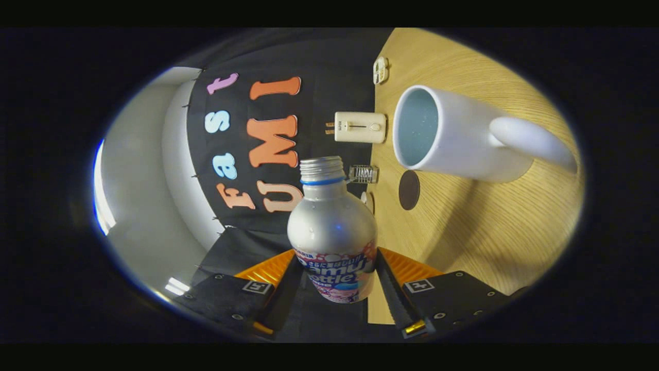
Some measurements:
The z-distance from the camera to the cream rectangular plug-like box @ (360, 127) is 50.7 cm.
The camera sees the spot at (275, 239) at a depth of 140.7 cm.
From the lens, the spot at (196, 129) is about 80.8 cm away.
Measured from the camera, the closer of the spot at (447, 186) and the spot at (215, 223) is the spot at (447, 186).
The distance from the camera to the spot at (381, 124) comes out to 48.7 cm.
